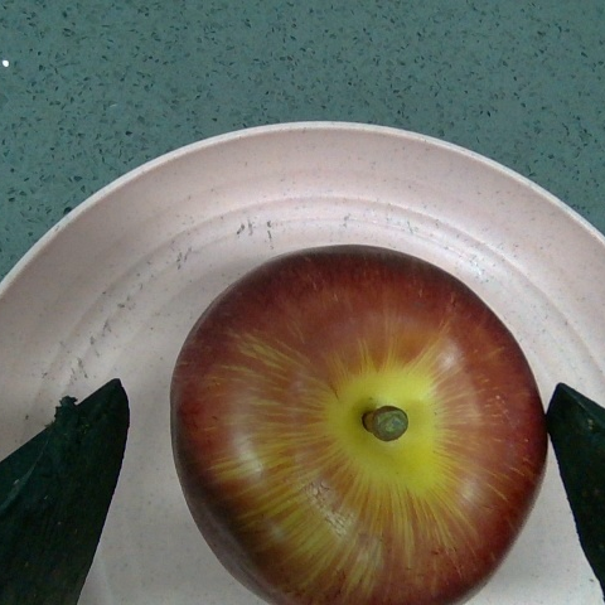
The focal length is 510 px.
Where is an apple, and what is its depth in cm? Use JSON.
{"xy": [358, 416], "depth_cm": 8.7}
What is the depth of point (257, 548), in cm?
8.2
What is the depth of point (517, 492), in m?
0.089
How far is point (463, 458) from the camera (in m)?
0.087
